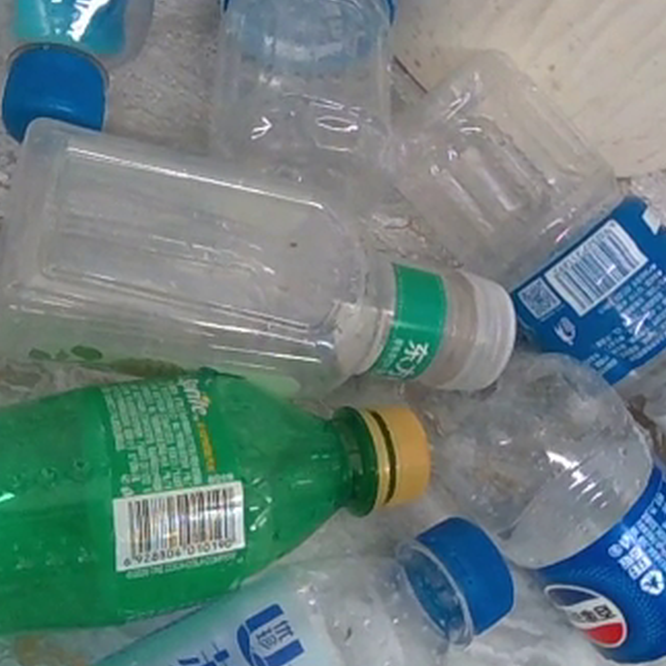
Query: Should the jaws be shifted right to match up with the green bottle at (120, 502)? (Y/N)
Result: N
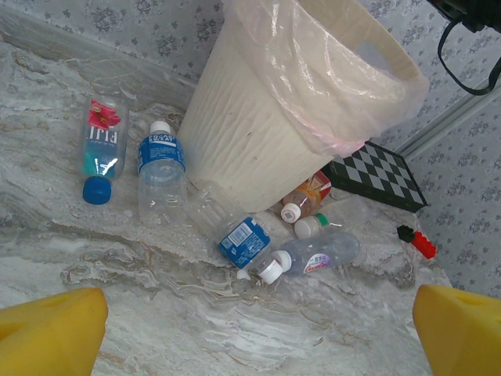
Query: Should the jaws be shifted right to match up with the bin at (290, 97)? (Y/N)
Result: Y
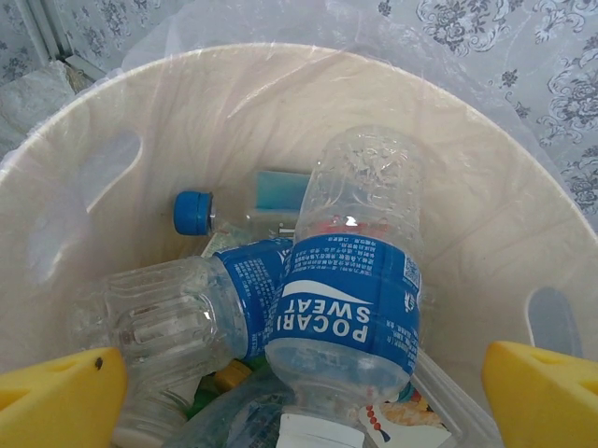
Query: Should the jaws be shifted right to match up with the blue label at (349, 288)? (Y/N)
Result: Y
